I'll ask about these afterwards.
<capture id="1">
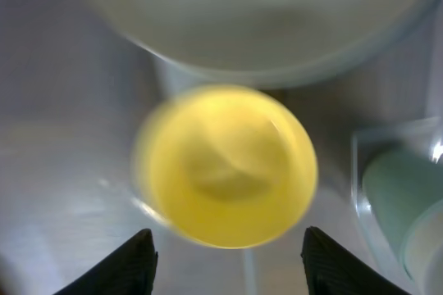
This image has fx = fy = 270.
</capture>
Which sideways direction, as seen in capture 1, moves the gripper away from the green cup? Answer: left
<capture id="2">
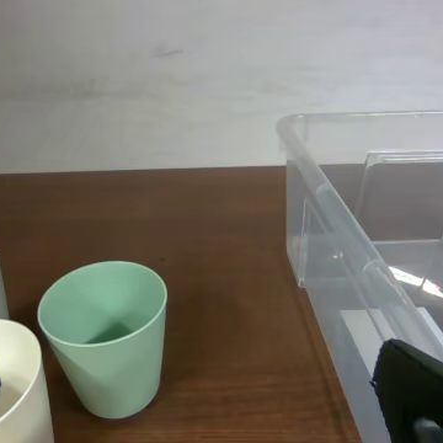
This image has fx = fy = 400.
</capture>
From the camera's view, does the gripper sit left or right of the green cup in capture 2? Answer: right
